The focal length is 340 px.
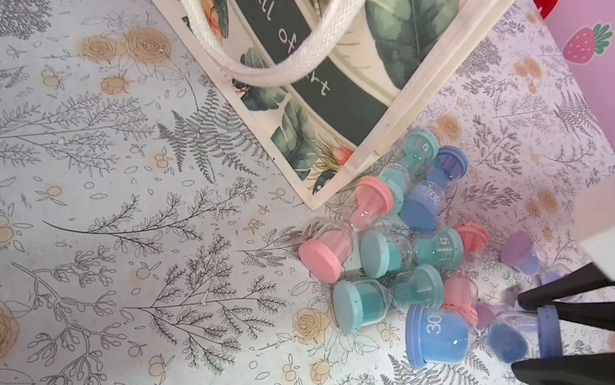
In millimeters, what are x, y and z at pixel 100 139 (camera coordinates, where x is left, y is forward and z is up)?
(172, 325, 40)

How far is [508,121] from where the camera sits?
1.628 ft

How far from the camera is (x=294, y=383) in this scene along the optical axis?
0.909 feet

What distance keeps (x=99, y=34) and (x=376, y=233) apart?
31.6 centimetres

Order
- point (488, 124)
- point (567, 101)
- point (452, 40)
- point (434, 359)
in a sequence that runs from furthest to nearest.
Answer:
point (567, 101) > point (488, 124) > point (434, 359) > point (452, 40)

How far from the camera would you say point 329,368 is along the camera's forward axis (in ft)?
0.946

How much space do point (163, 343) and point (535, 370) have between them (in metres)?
0.261

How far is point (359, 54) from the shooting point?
0.756ft

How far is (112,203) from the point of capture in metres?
0.305

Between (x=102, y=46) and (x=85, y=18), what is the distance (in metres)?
0.032

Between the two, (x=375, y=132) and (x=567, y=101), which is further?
(x=567, y=101)

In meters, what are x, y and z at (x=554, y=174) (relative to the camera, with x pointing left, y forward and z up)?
(-0.378, 0.477, 0.026)

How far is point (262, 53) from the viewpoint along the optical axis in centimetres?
31.4

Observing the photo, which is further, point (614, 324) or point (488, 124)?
point (488, 124)

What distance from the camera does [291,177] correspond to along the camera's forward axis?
35.4 centimetres

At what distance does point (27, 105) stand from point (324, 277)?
278mm

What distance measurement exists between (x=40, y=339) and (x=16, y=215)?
0.088 metres

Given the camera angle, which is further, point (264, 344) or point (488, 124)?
point (488, 124)

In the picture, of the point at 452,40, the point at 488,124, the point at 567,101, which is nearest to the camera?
the point at 452,40

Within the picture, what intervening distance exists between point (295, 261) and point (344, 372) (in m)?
0.102

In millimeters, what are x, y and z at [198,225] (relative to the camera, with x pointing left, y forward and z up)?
(91, 314, -28)

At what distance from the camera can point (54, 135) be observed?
317 millimetres

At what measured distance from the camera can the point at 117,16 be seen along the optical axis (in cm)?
38.1
